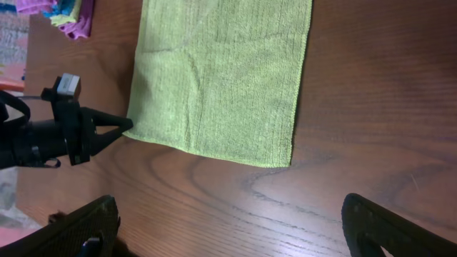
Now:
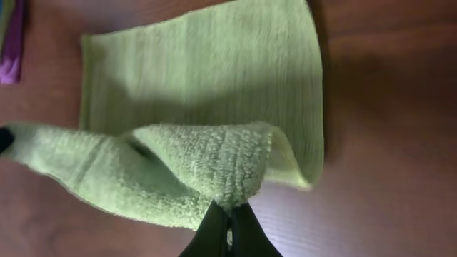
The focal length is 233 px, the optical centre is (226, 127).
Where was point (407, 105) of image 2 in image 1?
out of view
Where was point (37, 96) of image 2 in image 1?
[105, 44]
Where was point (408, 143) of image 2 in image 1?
[389, 20]
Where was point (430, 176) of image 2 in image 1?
[403, 39]
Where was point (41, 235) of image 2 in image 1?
[105, 151]
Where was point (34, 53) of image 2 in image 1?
[104, 11]
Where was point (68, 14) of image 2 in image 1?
out of view
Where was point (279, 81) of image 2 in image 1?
out of view
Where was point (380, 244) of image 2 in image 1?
[367, 93]
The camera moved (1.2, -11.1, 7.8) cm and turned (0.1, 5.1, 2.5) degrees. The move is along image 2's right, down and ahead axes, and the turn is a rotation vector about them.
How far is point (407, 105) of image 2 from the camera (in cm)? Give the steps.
Match in image 1: out of view, so can't triangulate
Depth ~ 14.1 cm
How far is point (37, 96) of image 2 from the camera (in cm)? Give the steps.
Match in image 1: (105, 44)
Lens distortion: small
Without the rotation = (105, 44) rotated by (-0.1, -5.1, -2.5) degrees = (74, 46)
Disparity in y = 46 - 96 = -50 px
Pixels from centre = 46 - 127 = -81 px
Depth = (focal length * move down - pixels from centre * move ahead) / disparity = (233 * (-11.1) - (-81) * 7.8) / (-50) = (-2586.3 - (-631.8)) / (-50) = -1954.5 / (-50) = 39.1 cm
